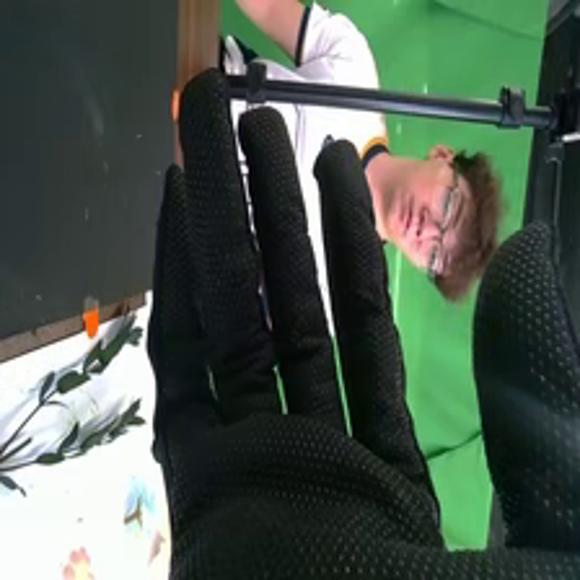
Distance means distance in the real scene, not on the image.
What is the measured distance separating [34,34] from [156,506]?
0.835ft

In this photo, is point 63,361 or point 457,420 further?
point 457,420

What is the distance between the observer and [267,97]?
0.422 meters

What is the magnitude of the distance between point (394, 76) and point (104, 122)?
901mm

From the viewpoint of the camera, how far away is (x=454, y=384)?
111.3 centimetres

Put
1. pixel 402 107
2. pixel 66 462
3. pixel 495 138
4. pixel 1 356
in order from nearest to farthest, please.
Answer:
1. pixel 1 356
2. pixel 66 462
3. pixel 402 107
4. pixel 495 138

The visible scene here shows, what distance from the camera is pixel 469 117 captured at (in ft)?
1.322

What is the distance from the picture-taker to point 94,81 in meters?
0.202

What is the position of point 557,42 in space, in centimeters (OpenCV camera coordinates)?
(101.0, -52.6, 111.0)

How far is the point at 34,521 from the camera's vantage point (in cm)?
17.8

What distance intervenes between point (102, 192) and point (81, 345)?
0.064 m

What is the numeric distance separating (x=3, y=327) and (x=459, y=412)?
1.274m

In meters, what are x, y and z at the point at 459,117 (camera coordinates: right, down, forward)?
(0.232, -0.133, 0.404)

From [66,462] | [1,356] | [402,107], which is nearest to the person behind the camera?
[1,356]

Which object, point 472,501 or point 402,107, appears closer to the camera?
point 402,107

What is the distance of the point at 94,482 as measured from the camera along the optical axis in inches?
8.70

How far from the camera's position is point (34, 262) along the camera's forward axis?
16.8 cm

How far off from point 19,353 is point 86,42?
0.119 m

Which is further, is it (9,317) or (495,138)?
(495,138)

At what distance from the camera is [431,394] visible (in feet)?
3.681

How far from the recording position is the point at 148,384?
283 millimetres

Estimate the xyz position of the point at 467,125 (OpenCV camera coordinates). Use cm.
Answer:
(57.8, -30.3, 96.1)
